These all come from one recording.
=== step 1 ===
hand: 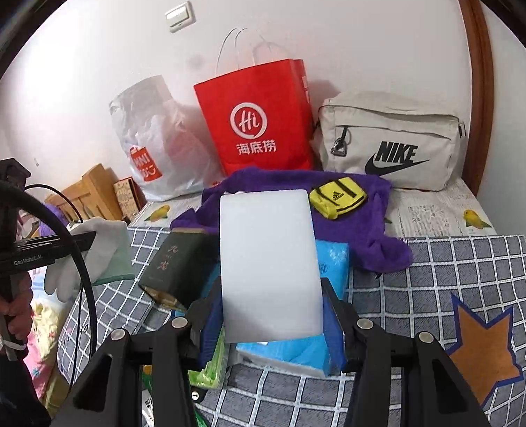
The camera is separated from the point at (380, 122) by 0.353 m.
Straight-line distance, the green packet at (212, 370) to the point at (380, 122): 0.485 m.
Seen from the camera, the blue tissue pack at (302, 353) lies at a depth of 0.156 m.
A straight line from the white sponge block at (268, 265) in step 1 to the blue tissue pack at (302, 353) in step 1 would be 0.119 m long.
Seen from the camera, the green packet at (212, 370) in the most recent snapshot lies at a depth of 0.180 m.
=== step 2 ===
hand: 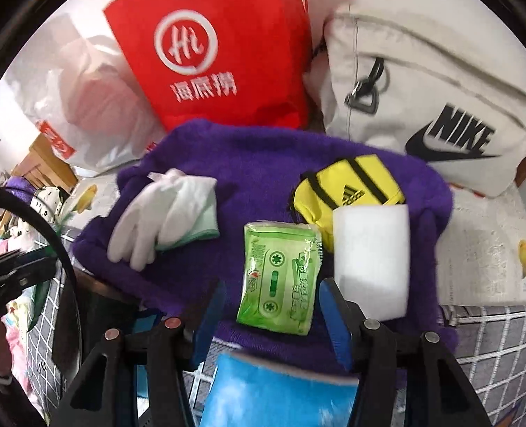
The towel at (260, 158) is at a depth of 0.247 m.
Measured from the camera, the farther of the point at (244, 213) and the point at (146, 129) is the point at (146, 129).
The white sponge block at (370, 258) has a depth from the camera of 0.122 m.
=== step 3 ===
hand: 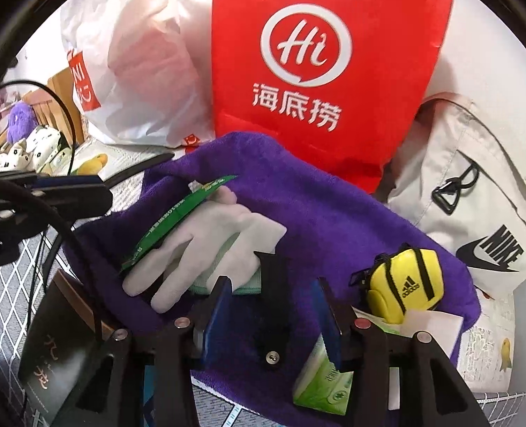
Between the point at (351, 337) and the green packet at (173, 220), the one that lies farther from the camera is the green packet at (173, 220).
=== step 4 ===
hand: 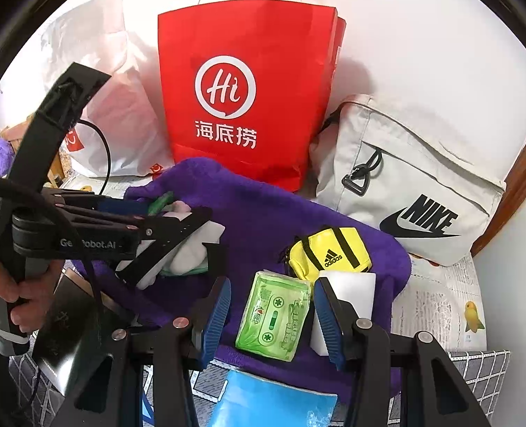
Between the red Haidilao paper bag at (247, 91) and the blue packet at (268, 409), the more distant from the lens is the red Haidilao paper bag.
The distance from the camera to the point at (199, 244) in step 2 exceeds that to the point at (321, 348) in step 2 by 0.084 m.
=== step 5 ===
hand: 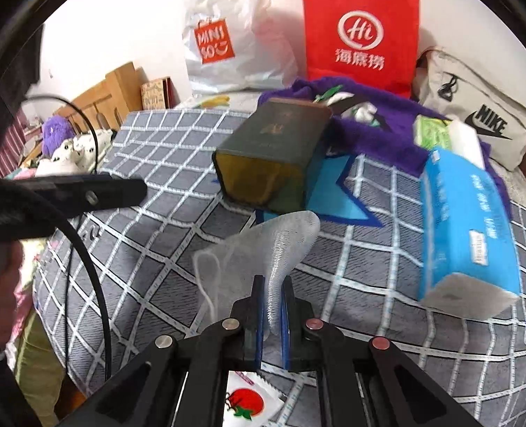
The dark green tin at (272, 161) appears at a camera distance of 0.150 m.
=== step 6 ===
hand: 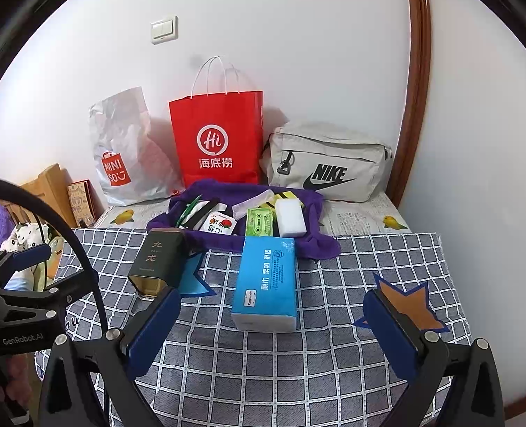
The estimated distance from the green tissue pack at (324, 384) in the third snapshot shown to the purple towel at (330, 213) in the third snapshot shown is 0.163 m.
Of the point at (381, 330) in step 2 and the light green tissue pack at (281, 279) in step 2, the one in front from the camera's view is the point at (381, 330) in step 2.
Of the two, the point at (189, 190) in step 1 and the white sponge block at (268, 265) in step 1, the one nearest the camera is the white sponge block at (268, 265) in step 1.
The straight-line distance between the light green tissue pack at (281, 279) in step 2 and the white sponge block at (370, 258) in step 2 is 0.059 m.
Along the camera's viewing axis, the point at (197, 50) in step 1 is 0.462 m out.
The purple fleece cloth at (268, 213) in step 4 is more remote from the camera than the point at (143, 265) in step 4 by 0.104 m.
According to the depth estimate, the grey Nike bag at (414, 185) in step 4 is 0.219 m from the camera.
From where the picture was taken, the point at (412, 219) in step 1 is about 0.315 m away.
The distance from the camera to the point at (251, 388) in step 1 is 0.177 m.
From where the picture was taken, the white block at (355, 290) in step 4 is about 0.171 m away.
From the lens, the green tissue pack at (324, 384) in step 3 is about 0.097 m away.
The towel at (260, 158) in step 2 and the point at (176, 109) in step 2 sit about 0.148 m from each other.
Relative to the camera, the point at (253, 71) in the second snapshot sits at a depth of 0.190 m.
